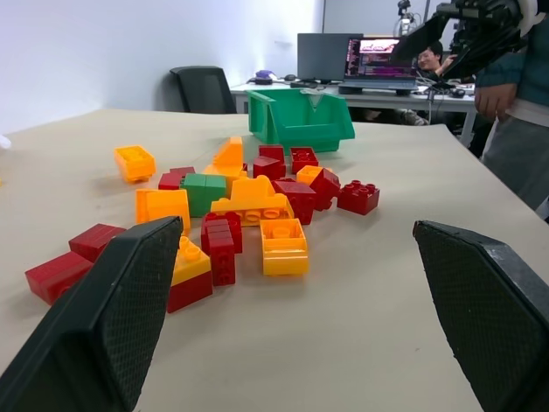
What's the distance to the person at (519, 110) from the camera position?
897 millimetres
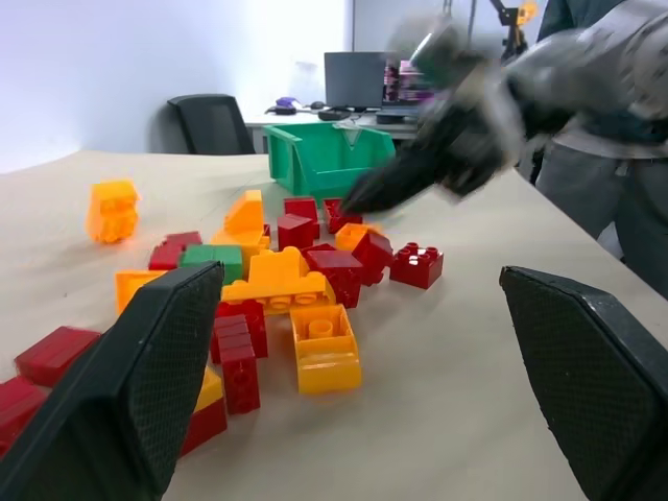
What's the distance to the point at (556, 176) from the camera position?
958 millimetres
